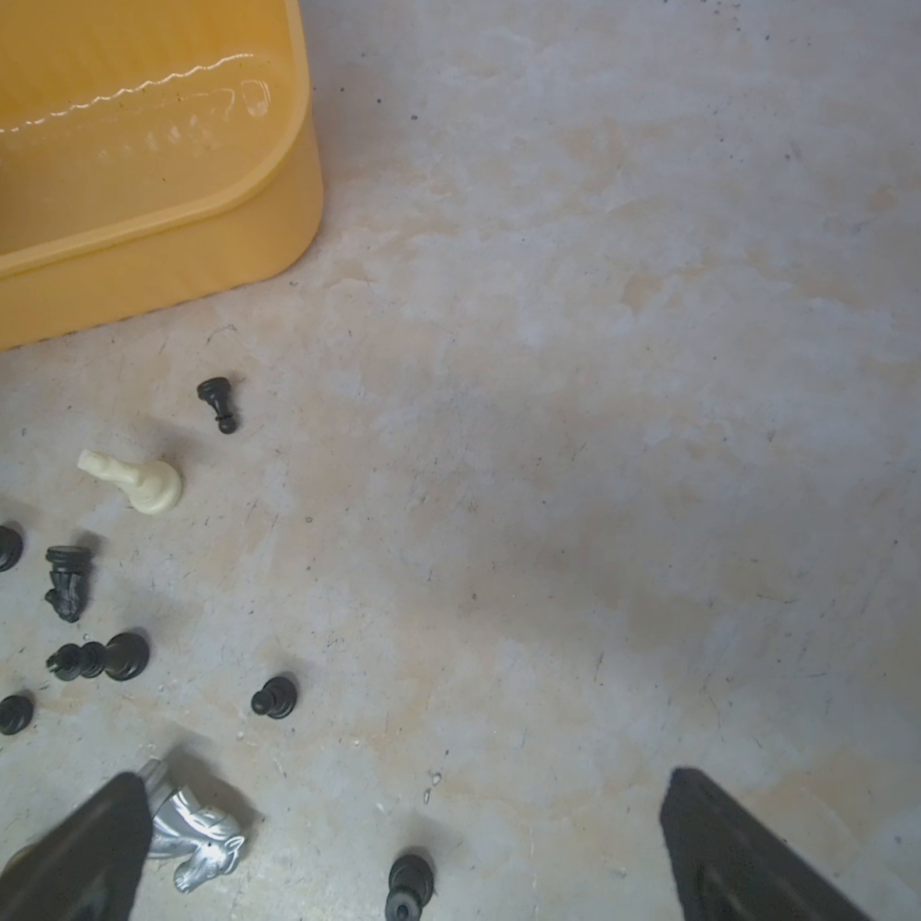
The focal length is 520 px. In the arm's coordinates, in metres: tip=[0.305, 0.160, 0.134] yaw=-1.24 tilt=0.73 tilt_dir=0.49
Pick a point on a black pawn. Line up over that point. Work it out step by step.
Black pawn: at (274, 701)
Spot straight below the gripper: (452, 687)
Offset right in the picture ≈ -0.069 m
Offset up in the picture ≈ -0.005 m
Picture right, in the arm's axes = (cos(yaw), sin(yaw)) = (cos(-1.24), sin(-1.24)) = (0.325, -0.946)
Picture up, in the arm's axes = (-sin(yaw), cos(yaw)) = (0.946, 0.325)
Move = offset right · picture right + offset up · picture up = -0.069 · (0.325, -0.946) + (-0.005) · (0.946, 0.325) = (-0.027, 0.064) m
New position = tip + move = (0.305, 0.160) + (-0.027, 0.064) = (0.278, 0.224) m
Distance to move = √((-0.027)² + 0.064²) = 0.069 m
Lined up before moving (within 0.02 m)? 0.069 ≥ 0.02, so no
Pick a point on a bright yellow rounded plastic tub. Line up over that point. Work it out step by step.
Bright yellow rounded plastic tub: at (51, 153)
Spot straight below the gripper: (452, 687)
Offset right in the picture ≈ -0.227 m
Offset up in the picture ≈ 0.263 m
Picture right, in the arm's axes = (cos(yaw), sin(yaw)) = (cos(-1.24), sin(-1.24)) = (0.325, -0.946)
Picture up, in the arm's axes = (-sin(yaw), cos(yaw)) = (0.946, 0.325)
Move = offset right · picture right + offset up · picture up = -0.227 · (0.325, -0.946) + 0.263 · (0.946, 0.325) = (0.175, 0.300) m
New position = tip + move = (0.305, 0.160) + (0.175, 0.300) = (0.480, 0.460) m
Distance to move = √(0.175² + 0.300²) = 0.347 m
Lined up before moving (within 0.02 m)? 0.347 ≥ 0.02, so no
